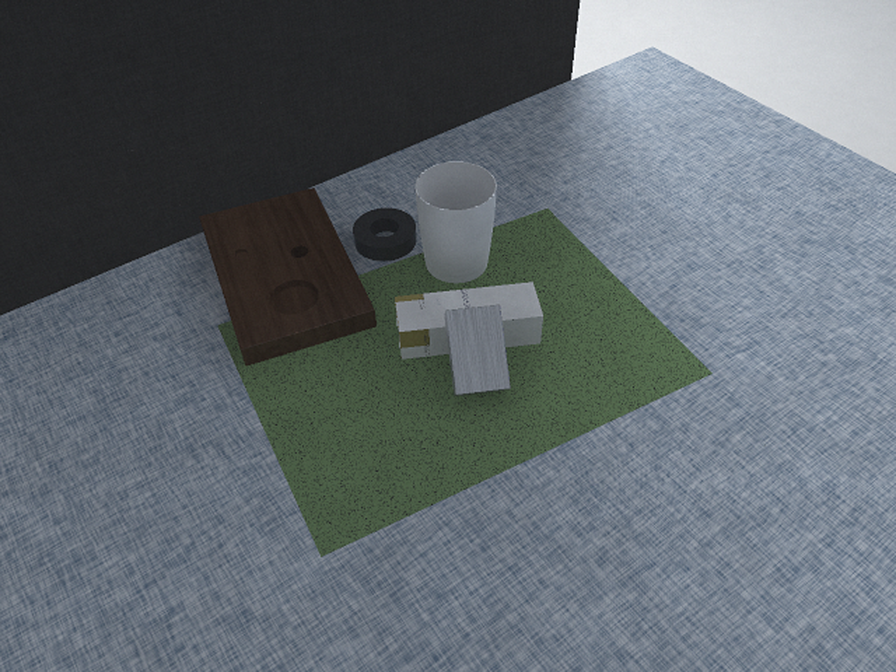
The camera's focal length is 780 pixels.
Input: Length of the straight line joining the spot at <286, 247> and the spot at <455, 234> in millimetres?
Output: Roughly 191 millimetres.
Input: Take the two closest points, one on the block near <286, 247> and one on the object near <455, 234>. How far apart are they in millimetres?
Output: Roughly 75 millimetres.
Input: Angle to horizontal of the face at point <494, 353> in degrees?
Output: Roughly 36°.
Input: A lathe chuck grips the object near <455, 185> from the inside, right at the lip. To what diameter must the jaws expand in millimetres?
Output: Roughly 78 millimetres.
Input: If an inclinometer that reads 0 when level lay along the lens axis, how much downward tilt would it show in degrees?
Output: Roughly 47°.
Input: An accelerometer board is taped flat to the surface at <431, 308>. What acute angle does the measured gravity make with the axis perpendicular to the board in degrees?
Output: Roughly 0°.
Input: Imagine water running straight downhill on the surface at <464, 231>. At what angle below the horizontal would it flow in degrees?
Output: Roughly 87°.
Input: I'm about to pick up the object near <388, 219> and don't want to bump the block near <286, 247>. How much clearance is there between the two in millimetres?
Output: Roughly 17 millimetres.
